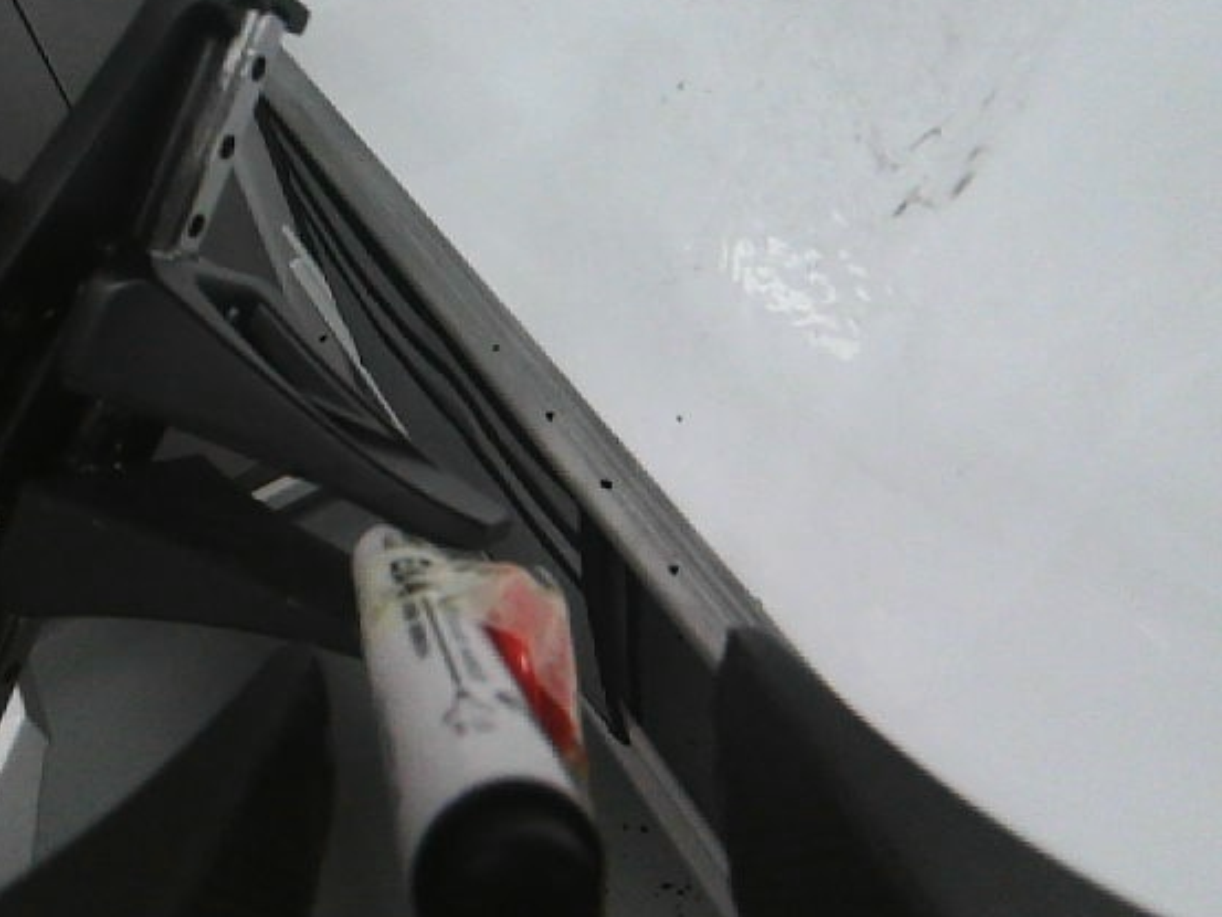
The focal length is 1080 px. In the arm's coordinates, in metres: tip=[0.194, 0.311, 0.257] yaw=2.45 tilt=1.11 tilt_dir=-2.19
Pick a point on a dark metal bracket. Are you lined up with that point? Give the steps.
Dark metal bracket: pixel (208, 359)
Where the gripper would land if lowered vertically: (531, 715)
Error right in the picture ≈ -0.049 m
Error up in the picture ≈ 0.065 m
Picture right, in the arm's axes = (cos(yaw), sin(yaw)) = (cos(2.45), sin(2.45)) = (-0.770, 0.638)
Picture up, in the arm's axes = (-sin(yaw), cos(yaw)) = (-0.638, -0.770)
Move = error right × picture right + error up × picture up = -0.049 × (-0.770, 0.638) + 0.065 × (-0.638, -0.770) = (-0.004, -0.081) m
Target = tip + move = (0.194, 0.311) + (-0.004, -0.081) = (0.190, 0.230) m
Distance to move = √((-0.004)² + (-0.081)²) = 0.081 m
Lined up (within 0.02 m)? 0.081 ≥ 0.02, so no
